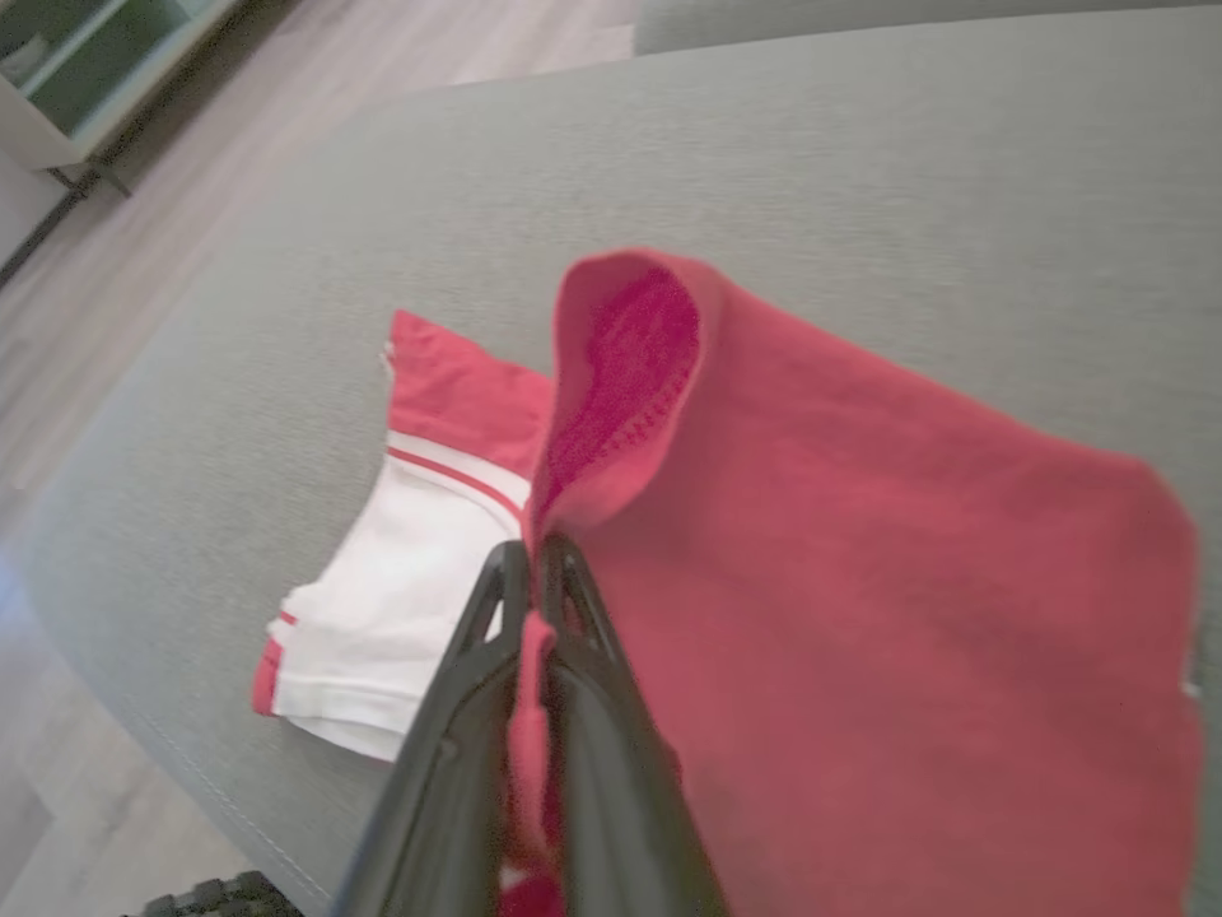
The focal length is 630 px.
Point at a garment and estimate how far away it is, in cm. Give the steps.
Position in the image: (358, 634)
Endpoints: (329, 739), (485, 355)
Size in pixels = sqrt((485 - 329)**2 + (739 - 355)**2) = 414 px
Actual size ~ 16.6 cm
Distance = focal length * actual size / size in pixels = 630 * 16.6 / 414 = 25.3 cm
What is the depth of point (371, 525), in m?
0.267
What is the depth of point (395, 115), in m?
0.491
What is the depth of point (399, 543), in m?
0.253
